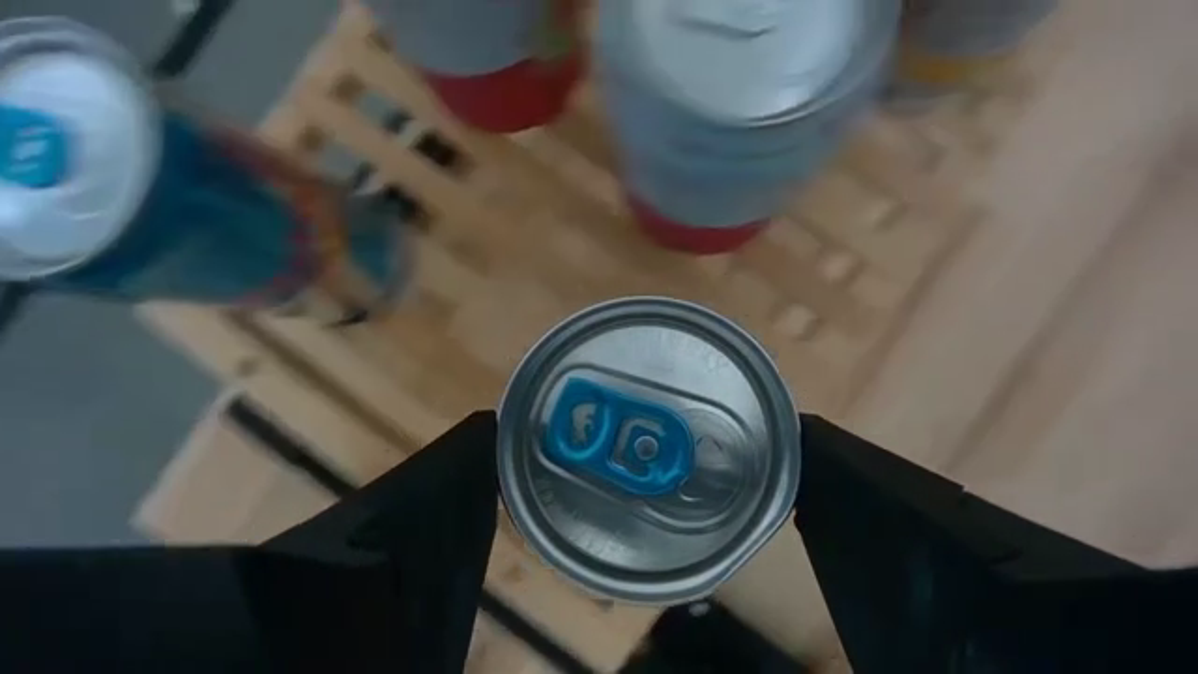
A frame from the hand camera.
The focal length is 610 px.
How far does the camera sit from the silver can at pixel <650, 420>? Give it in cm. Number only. 10.5
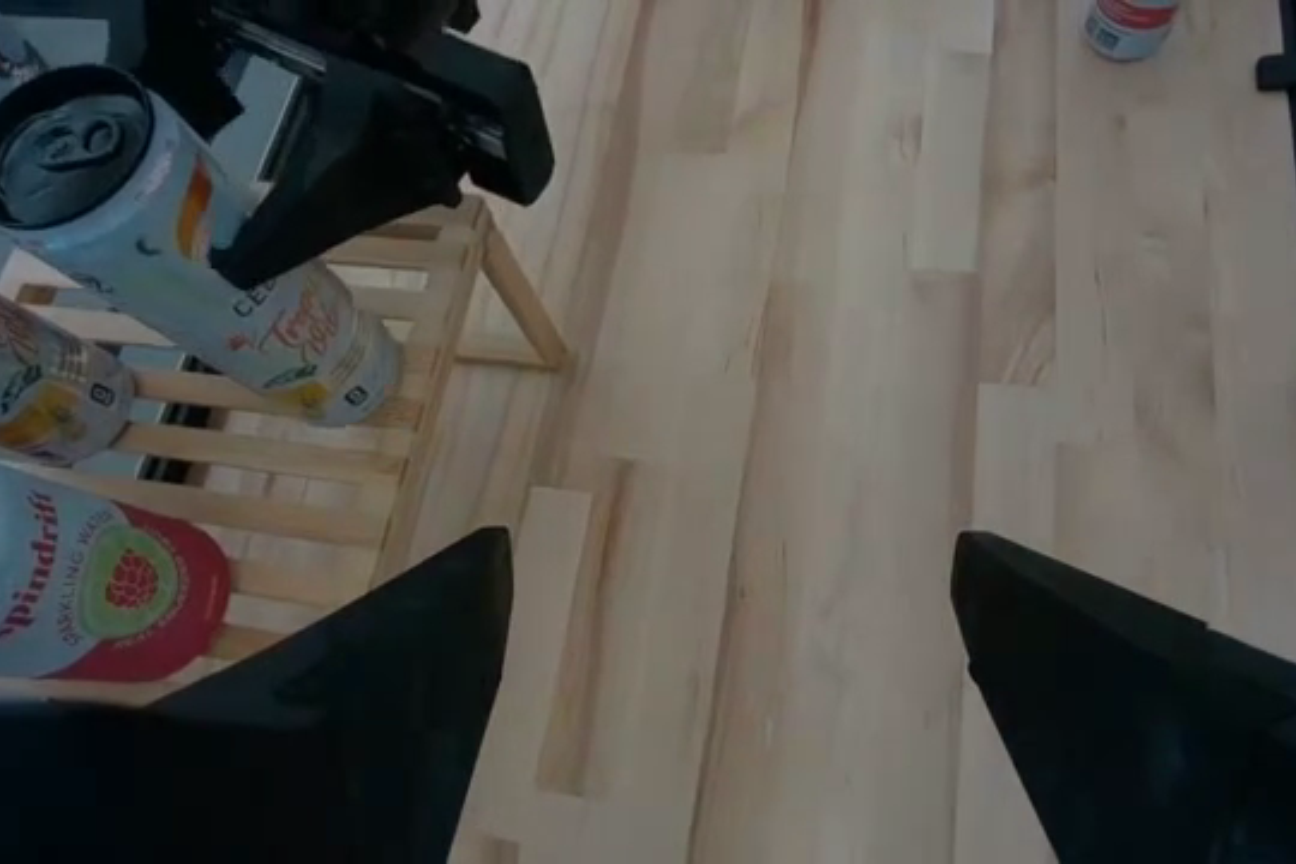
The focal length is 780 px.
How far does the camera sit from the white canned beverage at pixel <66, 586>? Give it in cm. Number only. 24.8
